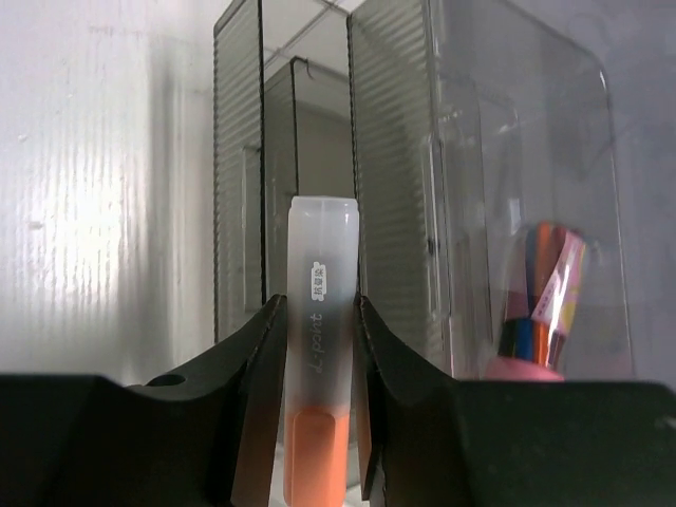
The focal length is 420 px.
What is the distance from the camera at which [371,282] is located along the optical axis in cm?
17.6

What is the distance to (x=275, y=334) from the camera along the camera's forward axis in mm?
110

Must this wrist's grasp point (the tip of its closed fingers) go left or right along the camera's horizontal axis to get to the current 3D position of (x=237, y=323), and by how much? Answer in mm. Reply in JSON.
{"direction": "left", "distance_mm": 39}

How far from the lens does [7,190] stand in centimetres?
20.3

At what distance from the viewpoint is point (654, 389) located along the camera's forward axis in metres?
0.034

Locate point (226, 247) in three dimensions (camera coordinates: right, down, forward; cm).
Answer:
(-5.3, -0.6, 19.6)

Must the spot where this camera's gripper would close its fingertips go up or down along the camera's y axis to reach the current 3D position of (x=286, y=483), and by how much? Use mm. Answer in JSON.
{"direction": "down", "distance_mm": 61}

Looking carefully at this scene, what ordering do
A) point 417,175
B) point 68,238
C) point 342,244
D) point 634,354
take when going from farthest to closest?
point 634,354 → point 68,238 → point 417,175 → point 342,244

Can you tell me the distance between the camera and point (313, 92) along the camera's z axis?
0.282 m

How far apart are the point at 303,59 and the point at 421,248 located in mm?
156

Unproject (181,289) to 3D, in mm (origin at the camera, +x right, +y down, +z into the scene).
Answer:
(-96, 18, 252)

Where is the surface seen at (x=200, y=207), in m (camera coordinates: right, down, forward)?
(-0.088, -0.033, 0.264)

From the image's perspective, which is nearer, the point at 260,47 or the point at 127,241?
the point at 260,47

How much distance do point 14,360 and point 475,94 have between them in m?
0.301

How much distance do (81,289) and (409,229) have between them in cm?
17.6

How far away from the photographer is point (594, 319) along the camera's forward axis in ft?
0.838

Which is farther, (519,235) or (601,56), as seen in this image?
(601,56)

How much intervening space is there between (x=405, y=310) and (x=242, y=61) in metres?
0.135

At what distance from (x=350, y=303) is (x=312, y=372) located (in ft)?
0.085

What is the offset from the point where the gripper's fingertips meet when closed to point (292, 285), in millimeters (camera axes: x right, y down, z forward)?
(-9, -8, -10)

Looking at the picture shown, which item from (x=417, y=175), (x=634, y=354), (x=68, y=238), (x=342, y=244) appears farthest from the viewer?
(x=634, y=354)

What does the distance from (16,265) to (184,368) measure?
0.577 feet

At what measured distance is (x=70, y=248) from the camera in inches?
8.56

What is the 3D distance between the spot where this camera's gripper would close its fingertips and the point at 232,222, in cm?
6.9

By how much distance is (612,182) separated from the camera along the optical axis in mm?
266

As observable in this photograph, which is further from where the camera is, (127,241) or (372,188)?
(127,241)

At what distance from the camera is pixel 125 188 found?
0.777 ft
